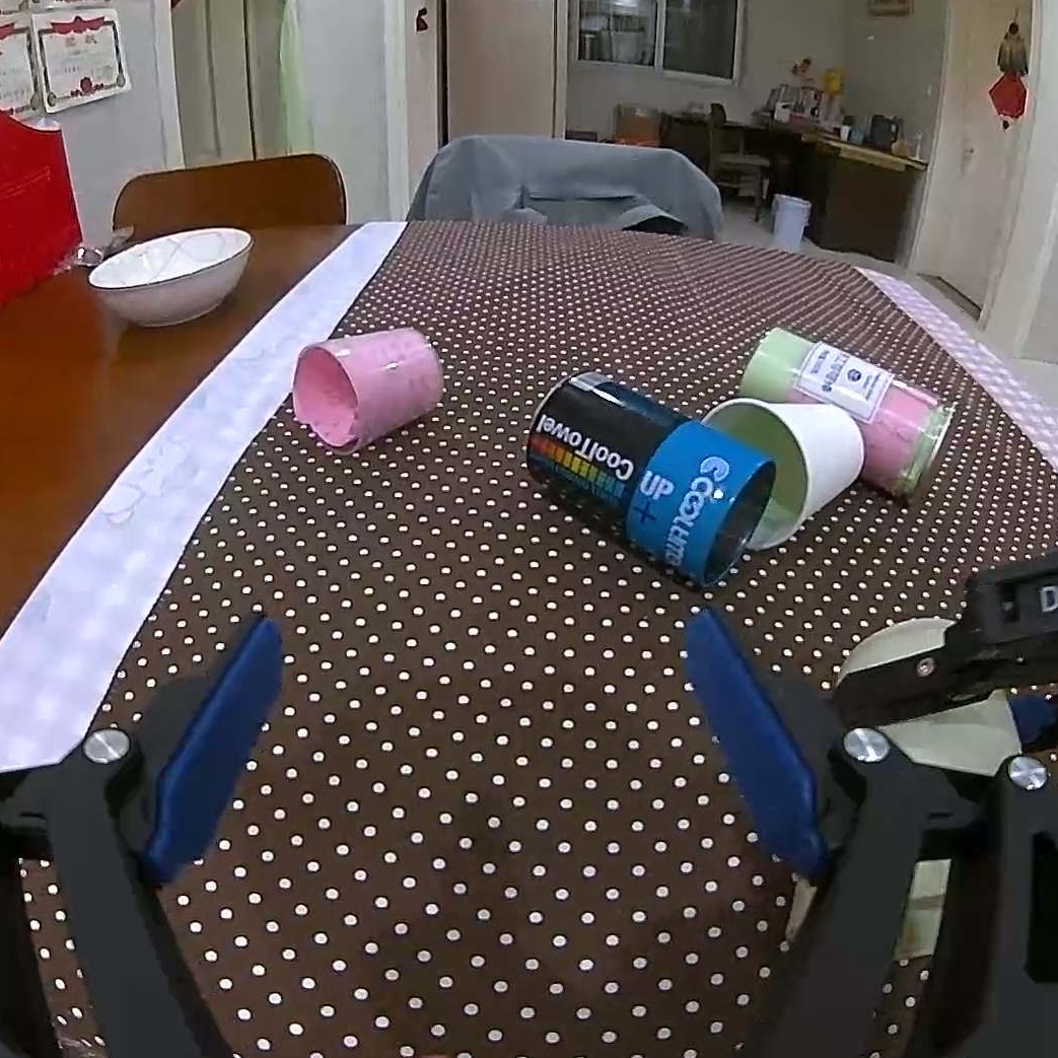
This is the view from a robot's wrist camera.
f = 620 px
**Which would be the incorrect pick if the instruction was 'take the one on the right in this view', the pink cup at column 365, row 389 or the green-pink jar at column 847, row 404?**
The pink cup

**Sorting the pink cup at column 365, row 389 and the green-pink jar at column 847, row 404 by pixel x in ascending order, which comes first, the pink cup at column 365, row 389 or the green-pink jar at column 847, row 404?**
The pink cup

